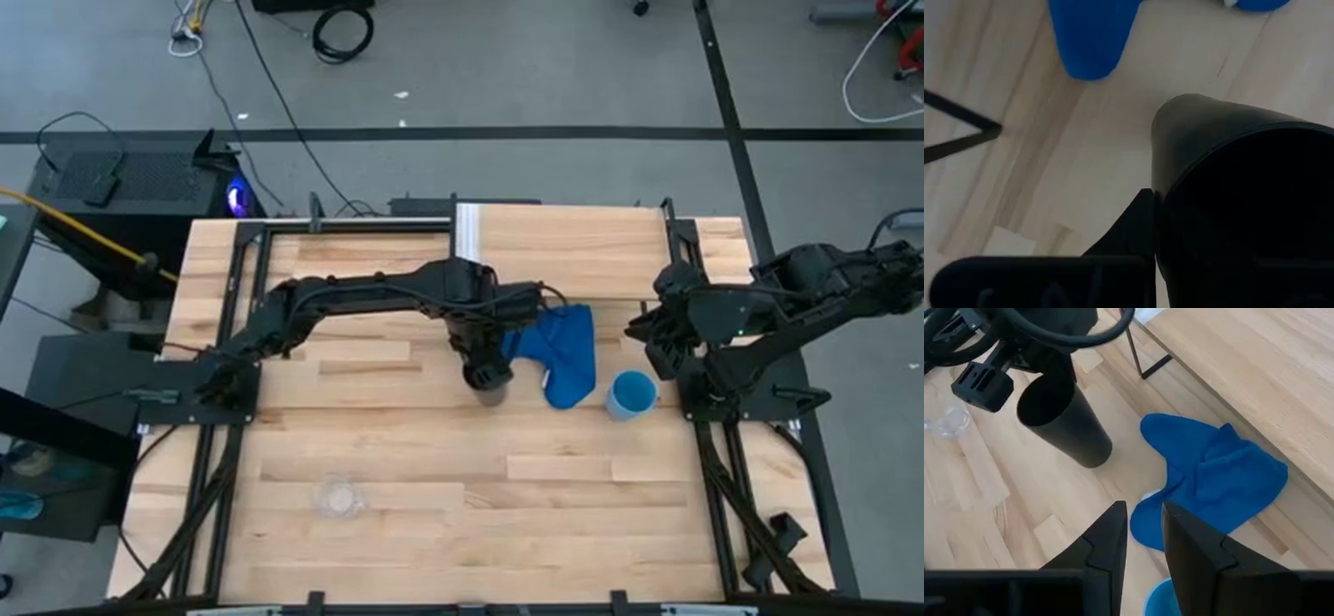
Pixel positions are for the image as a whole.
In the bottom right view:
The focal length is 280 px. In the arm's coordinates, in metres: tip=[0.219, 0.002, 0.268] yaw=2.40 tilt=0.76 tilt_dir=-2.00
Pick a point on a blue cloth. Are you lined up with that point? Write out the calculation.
Blue cloth: at (1209, 479)
Where the gripper would land if it went straight down: (1190, 550)
Gap right in the picture ≈ 0.033 m
Gap up in the picture ≈ 0.090 m
Picture right, in the arm's axes = (cos(yaw), sin(yaw)) = (cos(2.40), sin(2.40)) = (-0.737, 0.675)
Picture up, in the arm's axes = (-sin(yaw), cos(yaw)) = (-0.675, -0.737)
Move = gap right × picture right + gap up × picture up = 0.033 × (-0.737, 0.675) + 0.090 × (-0.675, -0.737) = (-0.085, -0.044) m
Target = tip + move = (0.219, 0.002) + (-0.085, -0.044) = (0.134, -0.042) m
Length of the move = √((-0.085)² + (-0.044)²) = 0.096 m
Lined up (within 0.02 m)? 0.096 ≥ 0.02, so no
